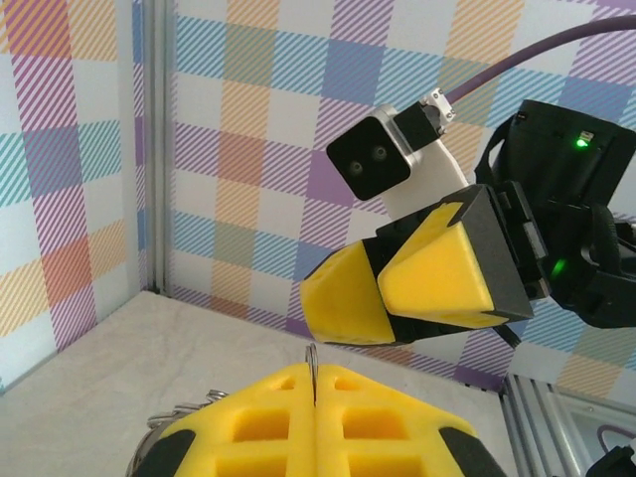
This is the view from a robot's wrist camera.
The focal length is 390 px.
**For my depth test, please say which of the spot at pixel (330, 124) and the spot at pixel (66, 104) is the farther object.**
the spot at pixel (330, 124)

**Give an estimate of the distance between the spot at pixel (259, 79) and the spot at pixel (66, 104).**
roughly 29 cm

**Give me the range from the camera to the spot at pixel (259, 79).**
roughly 66 cm

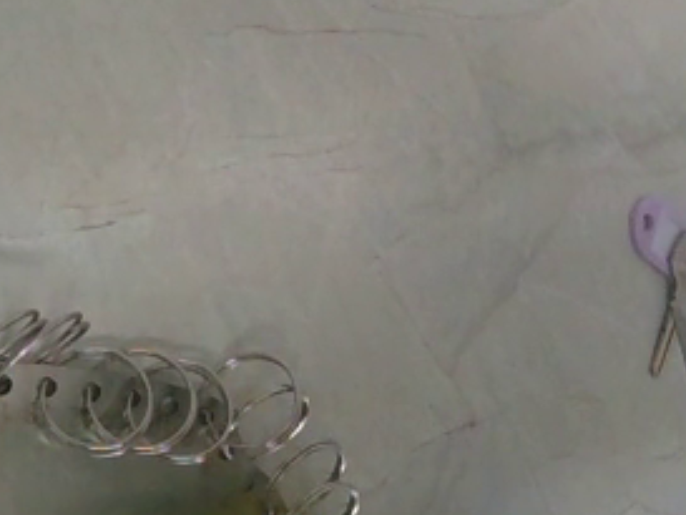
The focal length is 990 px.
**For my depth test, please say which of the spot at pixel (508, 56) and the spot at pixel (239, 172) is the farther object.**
the spot at pixel (508, 56)

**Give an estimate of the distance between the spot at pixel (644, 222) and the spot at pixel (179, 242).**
roughly 18 cm

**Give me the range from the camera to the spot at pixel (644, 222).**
roughly 34 cm

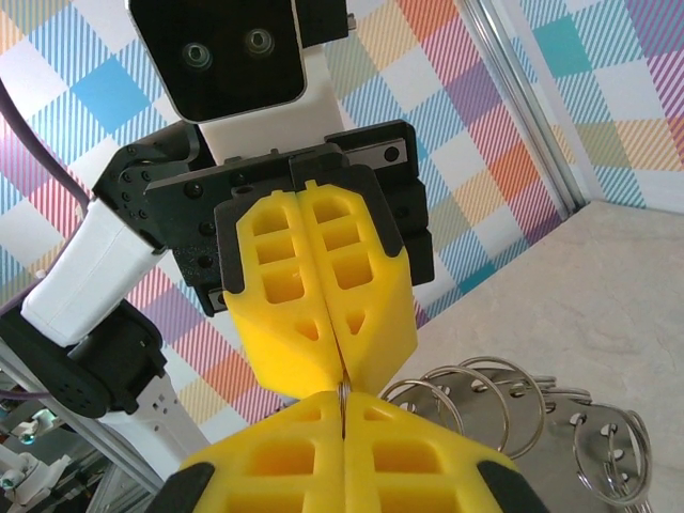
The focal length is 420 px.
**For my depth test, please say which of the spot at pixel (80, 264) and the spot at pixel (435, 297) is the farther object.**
the spot at pixel (435, 297)

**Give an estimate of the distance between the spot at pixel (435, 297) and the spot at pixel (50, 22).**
roughly 81 cm

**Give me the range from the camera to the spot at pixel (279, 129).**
roughly 15 cm

